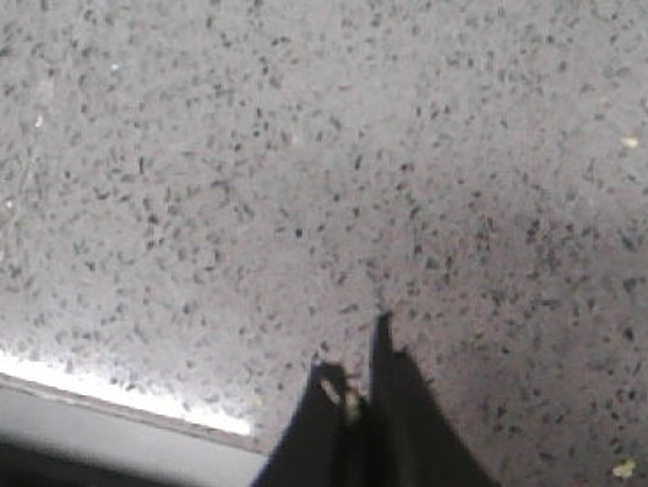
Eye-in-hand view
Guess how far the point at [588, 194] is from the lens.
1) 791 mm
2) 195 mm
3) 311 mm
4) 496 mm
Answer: 2)
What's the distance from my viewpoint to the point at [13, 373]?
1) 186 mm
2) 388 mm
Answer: 1)
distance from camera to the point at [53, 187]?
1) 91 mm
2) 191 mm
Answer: 2)
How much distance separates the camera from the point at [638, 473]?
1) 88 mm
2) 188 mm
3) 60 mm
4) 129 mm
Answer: 2)
